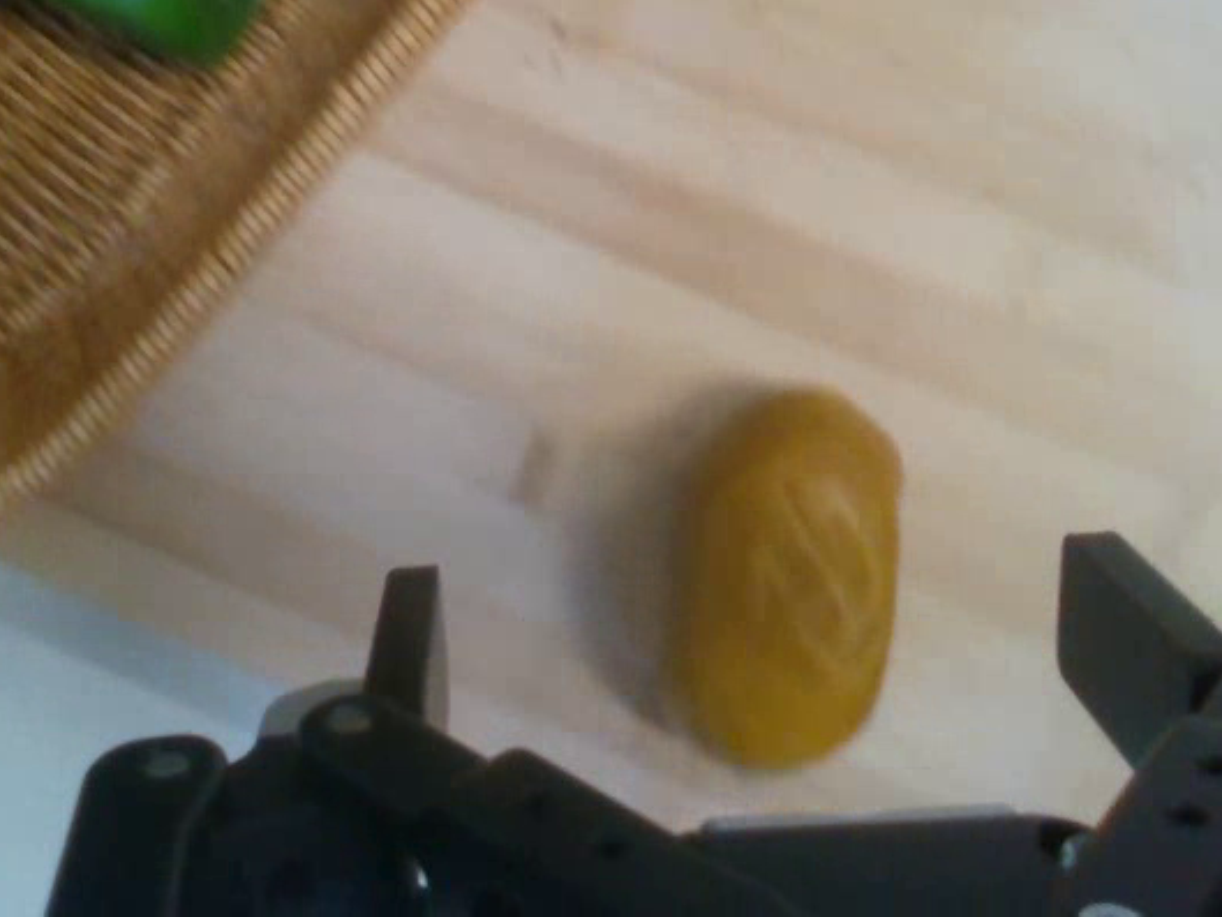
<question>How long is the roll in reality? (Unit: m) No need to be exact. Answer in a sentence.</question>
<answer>In the real world, the longest dimension of the roll is about 0.09 m.</answer>
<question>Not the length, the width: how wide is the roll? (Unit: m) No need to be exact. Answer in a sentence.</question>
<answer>The roll is approximately 0.05 m in width.</answer>
